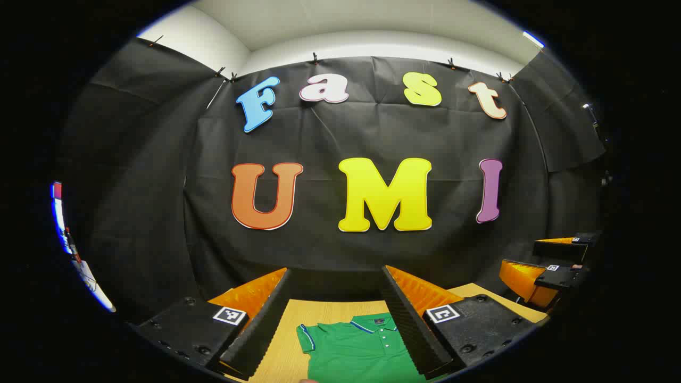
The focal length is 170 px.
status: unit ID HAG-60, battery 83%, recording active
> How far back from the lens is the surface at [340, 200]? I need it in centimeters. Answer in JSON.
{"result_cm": 48.0}
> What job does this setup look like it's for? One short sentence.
It looks like a garment-handling task, probably folding a shirt.
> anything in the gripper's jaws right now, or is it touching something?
Nothing clearly held; jaws are open
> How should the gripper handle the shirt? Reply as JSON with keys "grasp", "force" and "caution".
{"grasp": "pinch a fabric edge such as a sleeve or hem", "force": "light but firm enough not to slip", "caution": "lift slowly and avoid pulling on the buttons or bunching the cloth"}
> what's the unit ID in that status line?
HAG-60
